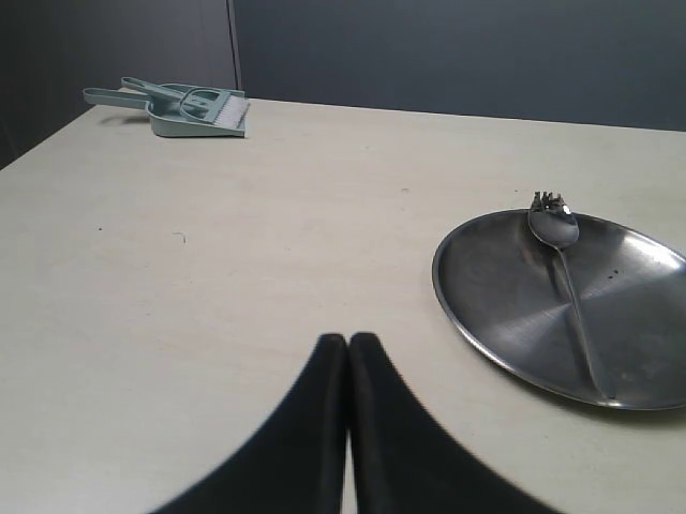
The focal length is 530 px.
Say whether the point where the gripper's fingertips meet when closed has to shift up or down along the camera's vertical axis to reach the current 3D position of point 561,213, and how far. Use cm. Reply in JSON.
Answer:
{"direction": "up", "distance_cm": 4.8}

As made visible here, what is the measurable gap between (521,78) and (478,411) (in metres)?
0.68

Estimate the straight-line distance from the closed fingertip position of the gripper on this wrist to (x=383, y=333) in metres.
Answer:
0.24

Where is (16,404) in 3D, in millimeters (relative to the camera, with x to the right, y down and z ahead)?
(-188, 99, 309)

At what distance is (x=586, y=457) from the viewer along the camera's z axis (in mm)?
290

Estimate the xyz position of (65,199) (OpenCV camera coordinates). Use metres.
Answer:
(-0.253, -0.031, 0.490)

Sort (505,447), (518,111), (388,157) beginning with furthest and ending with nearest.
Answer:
(518,111) → (388,157) → (505,447)

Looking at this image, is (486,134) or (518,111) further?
(518,111)

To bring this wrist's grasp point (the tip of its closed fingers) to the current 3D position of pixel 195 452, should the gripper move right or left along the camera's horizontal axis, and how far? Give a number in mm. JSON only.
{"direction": "left", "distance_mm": 80}

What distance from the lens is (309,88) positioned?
3.110 feet

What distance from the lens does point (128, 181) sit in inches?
20.43

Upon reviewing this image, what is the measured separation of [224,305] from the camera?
37.9 cm

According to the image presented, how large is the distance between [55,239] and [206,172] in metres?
0.15

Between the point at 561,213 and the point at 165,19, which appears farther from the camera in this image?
the point at 165,19

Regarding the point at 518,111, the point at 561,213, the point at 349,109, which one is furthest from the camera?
the point at 518,111

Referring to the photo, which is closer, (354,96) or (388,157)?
(388,157)

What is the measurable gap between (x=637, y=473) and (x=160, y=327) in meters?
0.30

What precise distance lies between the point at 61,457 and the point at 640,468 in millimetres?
309

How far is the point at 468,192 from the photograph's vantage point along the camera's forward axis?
1.684ft

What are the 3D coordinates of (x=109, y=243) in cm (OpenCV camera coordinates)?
(-19.0, 0.9, 43.6)

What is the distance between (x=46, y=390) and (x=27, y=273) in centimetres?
12.4

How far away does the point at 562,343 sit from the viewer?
0.35 metres

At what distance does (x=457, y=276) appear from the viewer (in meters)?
0.40

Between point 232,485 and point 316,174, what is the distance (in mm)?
483

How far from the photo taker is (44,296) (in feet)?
1.26

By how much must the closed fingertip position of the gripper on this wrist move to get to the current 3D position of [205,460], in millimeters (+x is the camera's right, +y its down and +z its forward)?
(-74, 90, 164)

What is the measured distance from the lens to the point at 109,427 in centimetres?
29.8
